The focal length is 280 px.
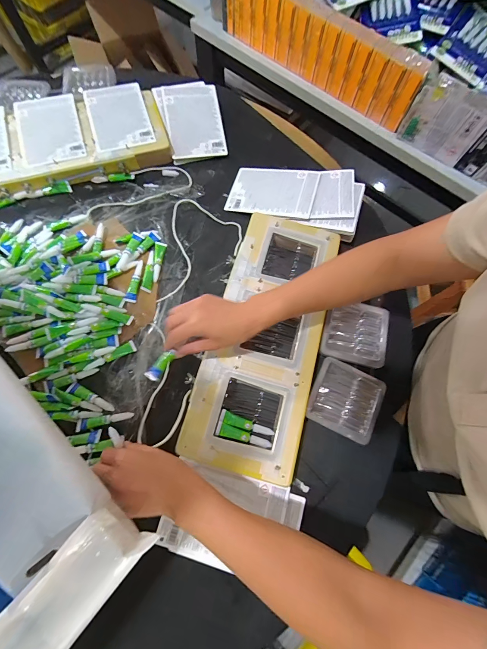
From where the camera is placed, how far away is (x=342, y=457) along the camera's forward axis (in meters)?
0.43

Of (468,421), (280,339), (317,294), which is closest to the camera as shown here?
(468,421)

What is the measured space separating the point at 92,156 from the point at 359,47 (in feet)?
1.84

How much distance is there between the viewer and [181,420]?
1.344 feet

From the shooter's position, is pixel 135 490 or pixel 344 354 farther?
pixel 344 354

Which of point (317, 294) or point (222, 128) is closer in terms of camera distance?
point (317, 294)

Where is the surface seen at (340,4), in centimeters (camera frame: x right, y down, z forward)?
(20.0, -66.2, 58.6)

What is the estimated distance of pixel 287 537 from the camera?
301 mm

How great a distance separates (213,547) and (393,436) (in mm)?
310

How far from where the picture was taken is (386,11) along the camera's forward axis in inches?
22.73

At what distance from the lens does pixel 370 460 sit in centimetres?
42.6

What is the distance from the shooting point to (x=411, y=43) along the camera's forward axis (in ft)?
1.91

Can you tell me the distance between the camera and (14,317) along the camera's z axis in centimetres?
46.6

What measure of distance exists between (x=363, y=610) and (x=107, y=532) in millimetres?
238

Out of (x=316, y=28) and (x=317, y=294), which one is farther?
(x=316, y=28)

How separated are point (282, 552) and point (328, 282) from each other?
306 mm

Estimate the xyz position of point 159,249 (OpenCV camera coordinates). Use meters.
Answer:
(-0.156, -0.139, 0.524)

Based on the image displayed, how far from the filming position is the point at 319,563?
10.92 inches

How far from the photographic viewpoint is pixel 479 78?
0.56 meters

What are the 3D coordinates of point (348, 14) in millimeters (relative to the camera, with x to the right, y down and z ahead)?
(219, -644, 587)

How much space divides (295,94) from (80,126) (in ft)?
1.66

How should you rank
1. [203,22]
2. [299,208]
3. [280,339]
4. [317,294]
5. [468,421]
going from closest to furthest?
[468,421]
[317,294]
[280,339]
[299,208]
[203,22]

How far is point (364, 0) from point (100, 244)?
0.73 metres
